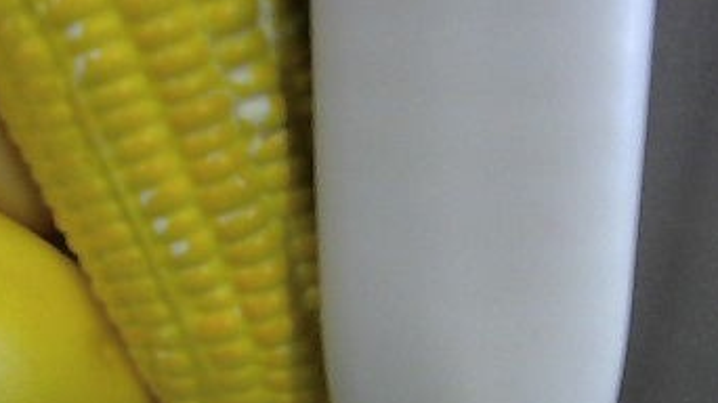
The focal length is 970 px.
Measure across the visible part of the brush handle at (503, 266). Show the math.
Physical size ≈ 3.6 cm
Opposite edges: (322, 266), (630, 266)
Size in the image = 630 - 322 = 308 px
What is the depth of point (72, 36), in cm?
12.2
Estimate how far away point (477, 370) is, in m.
0.109
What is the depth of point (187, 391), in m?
0.140
